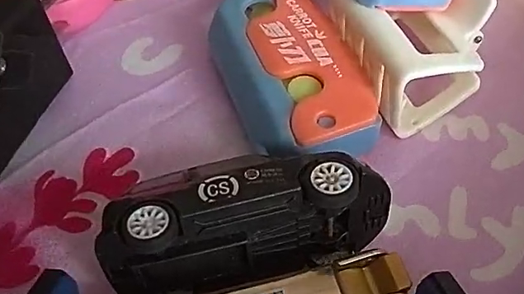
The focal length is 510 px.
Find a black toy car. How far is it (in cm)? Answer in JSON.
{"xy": [230, 224], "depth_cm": 11.5}
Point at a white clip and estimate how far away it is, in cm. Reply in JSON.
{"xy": [450, 35], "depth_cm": 14.9}
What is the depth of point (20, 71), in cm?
13.7
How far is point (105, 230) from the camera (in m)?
0.115
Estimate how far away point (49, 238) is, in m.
0.143
